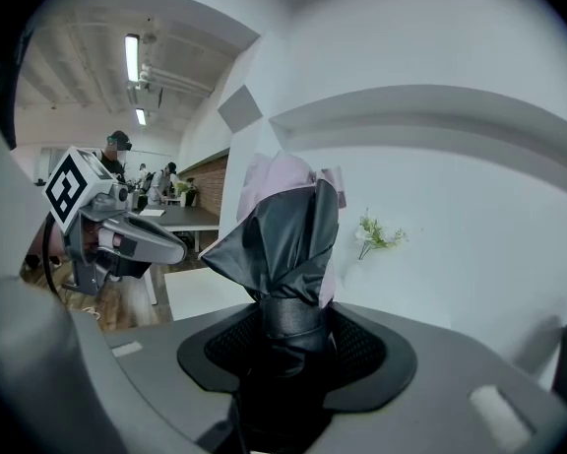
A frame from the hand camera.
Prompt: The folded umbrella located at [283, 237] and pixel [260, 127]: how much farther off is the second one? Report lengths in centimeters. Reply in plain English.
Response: Approximately 62.4 cm.

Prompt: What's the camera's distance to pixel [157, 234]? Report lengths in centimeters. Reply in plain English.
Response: Around 15.5 cm.

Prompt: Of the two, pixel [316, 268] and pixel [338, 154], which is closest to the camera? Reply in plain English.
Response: Pretty sure it's pixel [316, 268].

